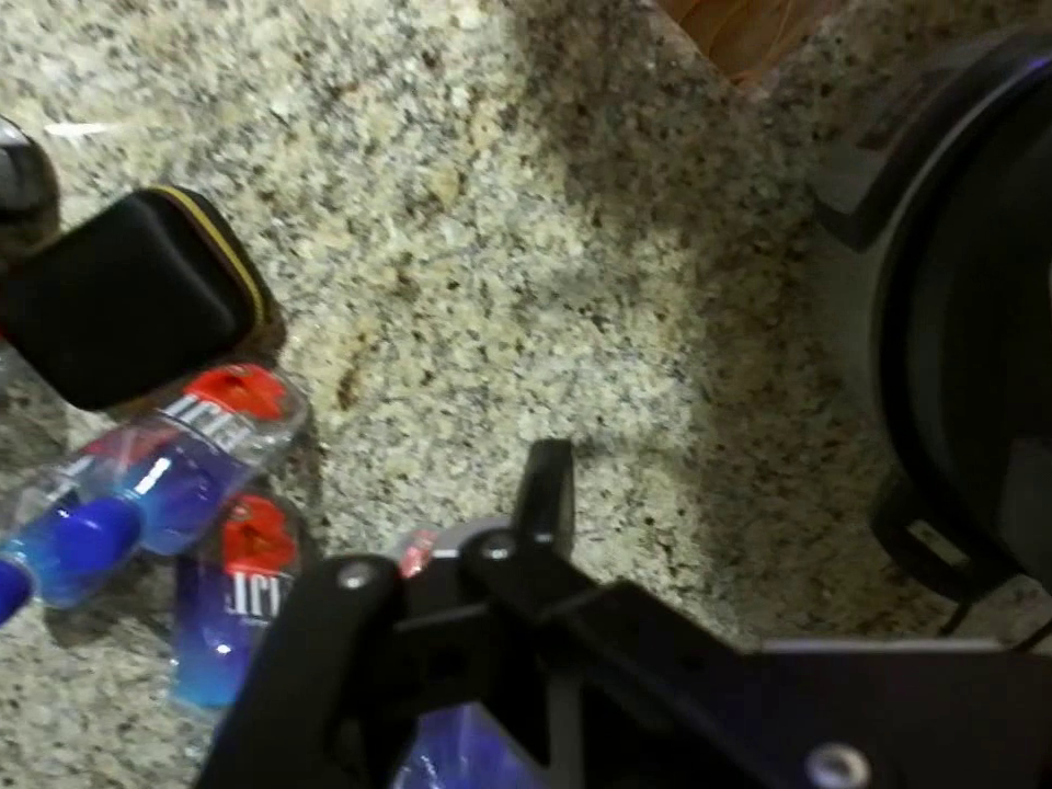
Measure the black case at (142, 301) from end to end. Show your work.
Real span ≈ 14.0 cm
Edges: (35, 370), (238, 240)
Apparent span = √((238 − 35)² + (370 − 240)²) = 241 px
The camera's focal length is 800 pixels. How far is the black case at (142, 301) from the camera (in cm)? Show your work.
Distance = focal length × real span / apparent span = 800 × 14.0 / 241 = 46.5 cm
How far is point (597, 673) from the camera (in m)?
0.09
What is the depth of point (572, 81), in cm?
46.3
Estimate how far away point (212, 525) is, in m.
0.46
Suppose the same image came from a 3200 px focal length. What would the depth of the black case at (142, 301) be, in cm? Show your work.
Distance = focal length × real span / apparent span = 3200 × 14.0 / 241 = 185.9 cm
